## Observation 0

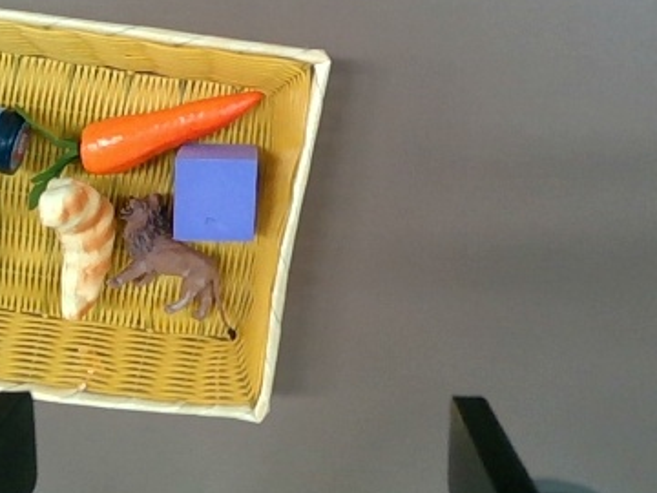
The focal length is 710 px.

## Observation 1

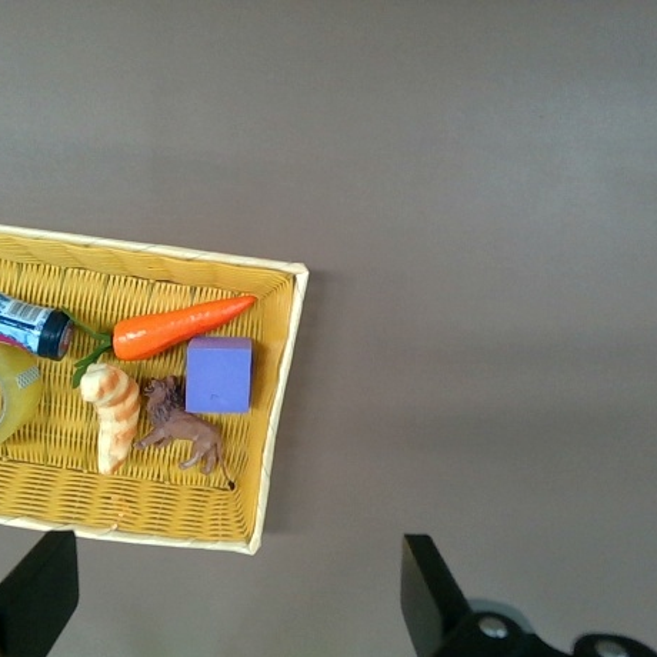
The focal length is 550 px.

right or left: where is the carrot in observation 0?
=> left
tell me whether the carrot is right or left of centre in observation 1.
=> left
